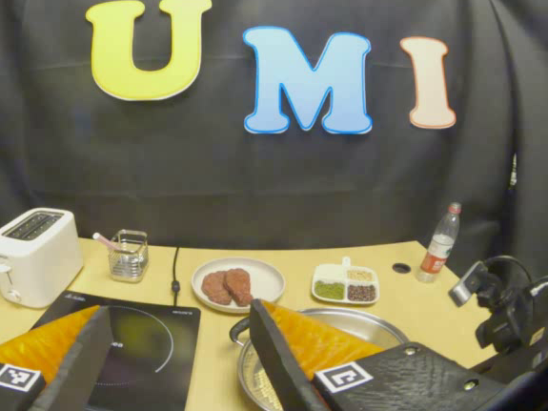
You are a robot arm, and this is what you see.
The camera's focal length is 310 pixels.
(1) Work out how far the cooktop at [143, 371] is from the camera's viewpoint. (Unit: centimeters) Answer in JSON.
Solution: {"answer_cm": 37.4}
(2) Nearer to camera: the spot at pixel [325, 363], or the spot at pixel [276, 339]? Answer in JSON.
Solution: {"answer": "spot at pixel [325, 363]"}
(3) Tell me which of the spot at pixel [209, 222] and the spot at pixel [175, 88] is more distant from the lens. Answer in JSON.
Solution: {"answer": "spot at pixel [209, 222]"}
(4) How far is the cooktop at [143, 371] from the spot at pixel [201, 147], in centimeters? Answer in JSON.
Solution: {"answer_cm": 64.2}
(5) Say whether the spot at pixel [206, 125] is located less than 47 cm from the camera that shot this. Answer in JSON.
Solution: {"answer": false}
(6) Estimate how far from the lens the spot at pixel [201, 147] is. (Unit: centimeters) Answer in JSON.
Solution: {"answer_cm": 80.0}
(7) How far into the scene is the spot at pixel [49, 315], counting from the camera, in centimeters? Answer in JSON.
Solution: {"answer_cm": 42.1}
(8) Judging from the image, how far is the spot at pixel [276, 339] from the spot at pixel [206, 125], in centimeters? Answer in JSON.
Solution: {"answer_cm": 74.8}
